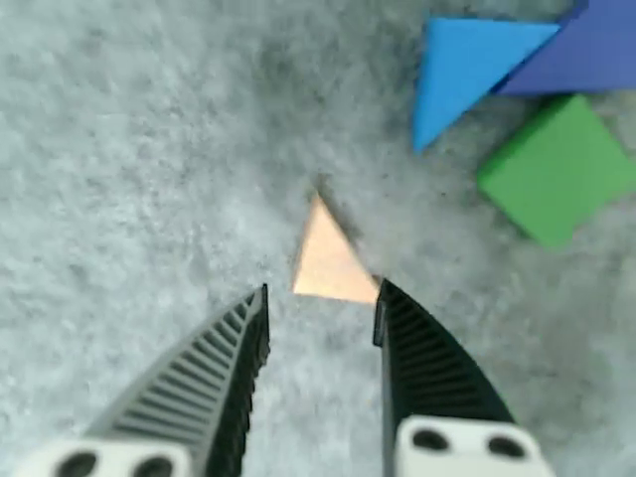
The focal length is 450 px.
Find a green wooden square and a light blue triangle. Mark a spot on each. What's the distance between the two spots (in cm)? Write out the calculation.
Green wooden square: at (556, 169), depth ≈ 13.1 cm
Light blue triangle: at (462, 71), depth ≈ 11.8 cm
Offset in the image plane ≈ 3.9 cm
Depth offset = 13.1 − 11.8 = 1.3 cm
Total distance = √(offset in the image plane² + depth offset²) = √(3.9² + 1.3²) = 4.1 cm
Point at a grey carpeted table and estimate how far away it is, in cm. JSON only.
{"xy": [129, 150], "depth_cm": 12.8}
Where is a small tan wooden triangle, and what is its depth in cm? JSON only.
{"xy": [328, 263], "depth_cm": 14.7}
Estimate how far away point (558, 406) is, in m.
0.19
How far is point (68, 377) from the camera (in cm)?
17.2
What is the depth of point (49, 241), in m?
0.14
